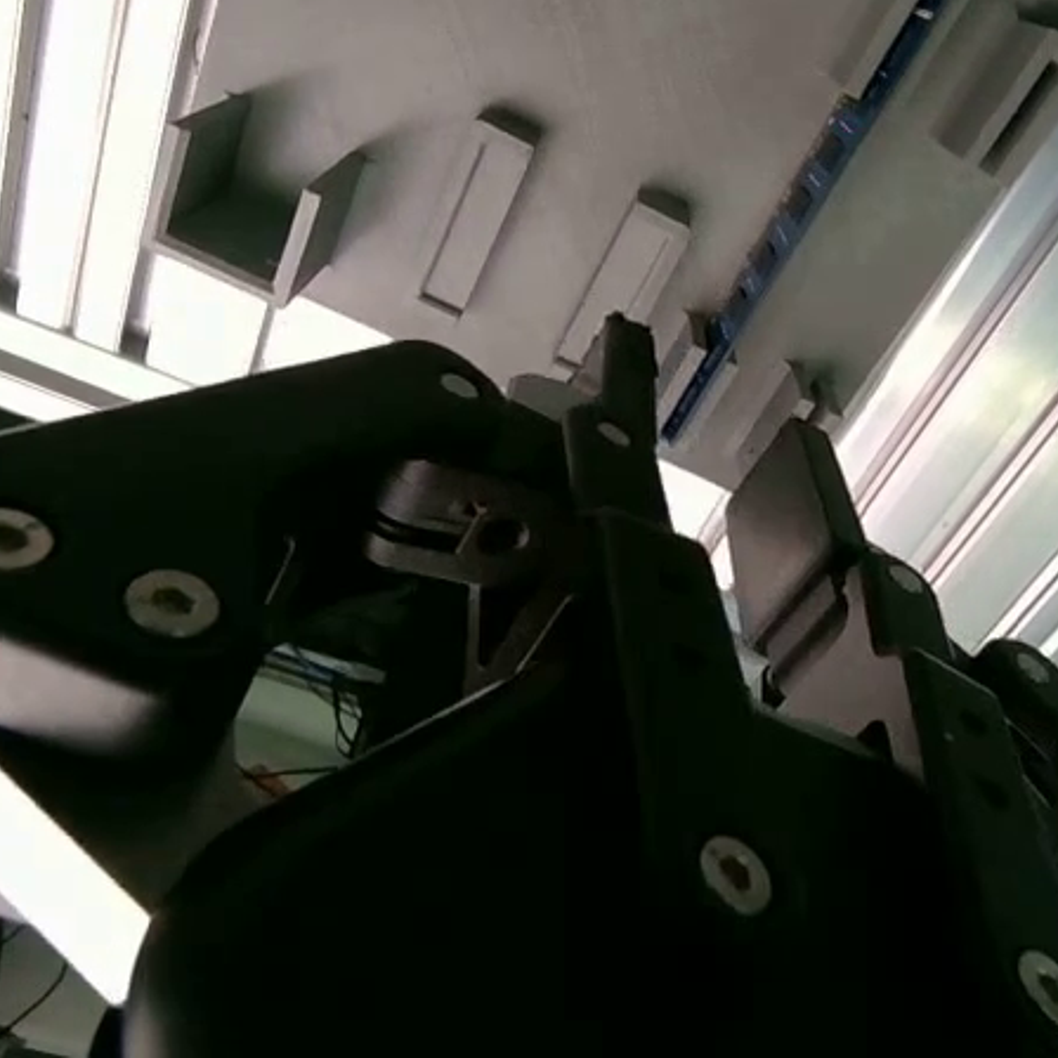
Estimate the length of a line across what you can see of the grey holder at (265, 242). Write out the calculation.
Actual size ≈ 4.6 cm
Opposite edges: (164, 154), (339, 237)
Apparent size = sqrt((339 - 164)^2 + (237 - 154)^2) = 194 px
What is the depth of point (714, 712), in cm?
8.0
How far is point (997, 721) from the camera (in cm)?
9.7
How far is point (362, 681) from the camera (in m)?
1.15
